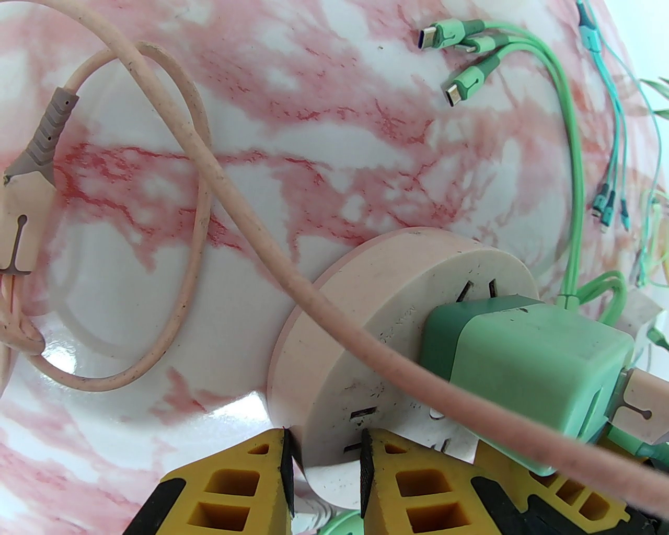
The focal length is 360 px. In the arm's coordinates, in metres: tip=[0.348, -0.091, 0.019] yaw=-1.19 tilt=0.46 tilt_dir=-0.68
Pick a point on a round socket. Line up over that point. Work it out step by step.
Round socket: at (418, 282)
Spot straight below the gripper: (306, 432)
Error right in the picture ≈ 0.023 m
Error up in the picture ≈ 0.044 m
Picture right, in the arm's axes = (cos(yaw), sin(yaw)) = (cos(-1.19), sin(-1.19)) = (0.372, -0.928)
Picture up, in the arm's axes = (-sin(yaw), cos(yaw)) = (0.928, 0.372)
Move = error right × picture right + error up × picture up = 0.023 × (0.372, -0.928) + 0.044 × (0.928, 0.372) = (0.049, -0.005) m
Goal = tip + move = (0.348, -0.091) + (0.049, -0.005) = (0.397, -0.096) m
Distance to move = √(0.049² + (-0.005)²) = 0.049 m
Lined up before moving (within 0.02 m)? 0.049 ≥ 0.02, so no
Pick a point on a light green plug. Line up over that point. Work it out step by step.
Light green plug: at (522, 366)
Spot straight below the gripper: (306, 432)
Error right in the picture ≈ 0.028 m
Error up in the picture ≈ 0.034 m
Picture right, in the arm's axes = (cos(yaw), sin(yaw)) = (cos(-1.19), sin(-1.19)) = (0.372, -0.928)
Picture up, in the arm's axes = (-sin(yaw), cos(yaw)) = (0.928, 0.372)
Move = error right × picture right + error up × picture up = 0.028 × (0.372, -0.928) + 0.034 × (0.928, 0.372) = (0.042, -0.013) m
Goal = tip + move = (0.348, -0.091) + (0.042, -0.013) = (0.390, -0.104) m
Distance to move = √(0.042² + (-0.013)²) = 0.044 m
Lined up before moving (within 0.02 m)? 0.044 ≥ 0.02, so no
